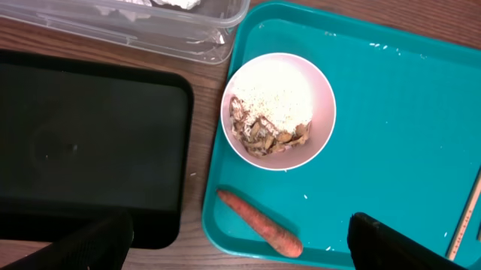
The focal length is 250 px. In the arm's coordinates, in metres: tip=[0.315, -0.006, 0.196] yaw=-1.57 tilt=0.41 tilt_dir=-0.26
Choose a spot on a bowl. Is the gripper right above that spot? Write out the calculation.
Bowl: at (279, 161)
Spot straight below the gripper: (222, 153)
Offset right in the image ≈ 0.061 m
Offset up in the image ≈ -0.005 m
Image right, in the arm's axes = (cos(yaw), sin(yaw)) = (cos(-1.57), sin(-1.57)) = (0.001, -1.000)
Image up, in the arm's axes = (-sin(yaw), cos(yaw)) = (1.000, 0.001)
Move = offset right * image right + offset up * image up = 0.061 * (0.001, -1.000) + (-0.005) * (1.000, 0.001) = (-0.005, -0.061) m
Goal = tip + move = (0.315, -0.006) + (-0.005, -0.061) = (0.310, -0.067) m
Distance to move = sqrt((-0.005)^2 + (-0.061)^2) = 0.061 m
Lined up (within 0.02 m)? 0.061 >= 0.02, so no
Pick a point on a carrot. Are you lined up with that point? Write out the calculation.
Carrot: at (281, 239)
Spot straight below the gripper: (222, 153)
Offset right in the image ≈ 0.068 m
Offset up in the image ≈ -0.099 m
Image right, in the arm's axes = (cos(yaw), sin(yaw)) = (cos(-1.57), sin(-1.57)) = (0.001, -1.000)
Image up, in the arm's axes = (-sin(yaw), cos(yaw)) = (1.000, 0.001)
Move = offset right * image right + offset up * image up = 0.068 * (0.001, -1.000) + (-0.099) * (1.000, 0.001) = (-0.099, -0.068) m
Goal = tip + move = (0.315, -0.006) + (-0.099, -0.068) = (0.216, -0.074) m
Distance to move = sqrt((-0.099)^2 + (-0.068)^2) = 0.120 m
Lined up (within 0.02 m)? 0.120 >= 0.02, so no
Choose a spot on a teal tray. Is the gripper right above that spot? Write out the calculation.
Teal tray: at (393, 169)
Spot straight below the gripper: (222, 153)
Offset right in the image ≈ 0.223 m
Offset up in the image ≈ -0.024 m
Image right, in the arm's axes = (cos(yaw), sin(yaw)) = (cos(-1.57), sin(-1.57)) = (0.001, -1.000)
Image up, in the arm's axes = (-sin(yaw), cos(yaw)) = (1.000, 0.001)
Move = offset right * image right + offset up * image up = 0.223 * (0.001, -1.000) + (-0.024) * (1.000, 0.001) = (-0.024, -0.223) m
Goal = tip + move = (0.315, -0.006) + (-0.024, -0.223) = (0.291, -0.229) m
Distance to move = sqrt((-0.024)^2 + (-0.223)^2) = 0.224 m
Lined up (within 0.02 m)? 0.224 >= 0.02, so no
